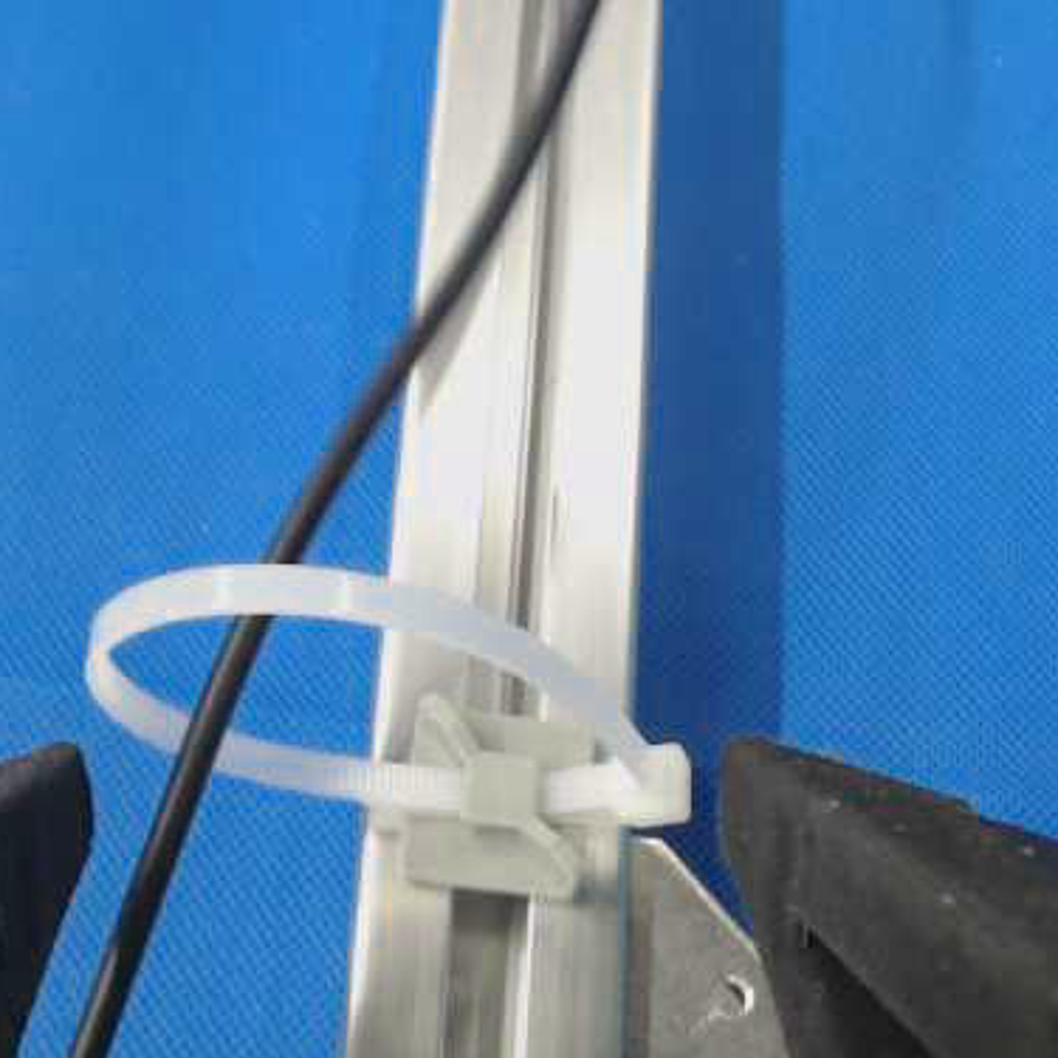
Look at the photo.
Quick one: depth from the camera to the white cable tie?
About 19.1 cm.
